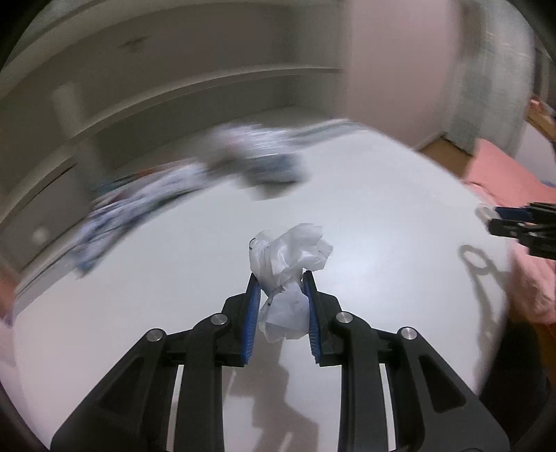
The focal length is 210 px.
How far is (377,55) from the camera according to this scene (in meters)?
0.624

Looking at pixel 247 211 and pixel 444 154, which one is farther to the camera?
pixel 444 154

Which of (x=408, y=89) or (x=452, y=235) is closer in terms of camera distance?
(x=452, y=235)

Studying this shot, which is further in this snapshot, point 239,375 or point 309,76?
point 309,76

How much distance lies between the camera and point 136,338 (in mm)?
133

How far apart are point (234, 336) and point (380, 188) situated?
26.5 centimetres

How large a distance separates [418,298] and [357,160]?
23.0 centimetres

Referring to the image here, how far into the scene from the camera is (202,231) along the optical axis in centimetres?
21.5

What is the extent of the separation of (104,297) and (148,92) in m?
0.324

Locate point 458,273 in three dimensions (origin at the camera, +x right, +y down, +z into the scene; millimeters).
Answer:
(200, 53, 171)

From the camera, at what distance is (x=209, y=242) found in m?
0.206

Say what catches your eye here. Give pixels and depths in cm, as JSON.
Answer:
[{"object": "crumpled white plastic wad", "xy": [288, 253], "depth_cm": 11.0}, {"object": "white table", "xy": [365, 208], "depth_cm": 23.8}]

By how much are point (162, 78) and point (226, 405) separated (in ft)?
1.579

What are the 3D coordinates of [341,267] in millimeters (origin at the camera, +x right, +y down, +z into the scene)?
(56, 38, 185)

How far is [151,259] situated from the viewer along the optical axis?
18.9 cm

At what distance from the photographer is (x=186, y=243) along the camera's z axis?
8.02 inches

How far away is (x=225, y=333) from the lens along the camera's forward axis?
70mm

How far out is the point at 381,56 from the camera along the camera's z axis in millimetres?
636
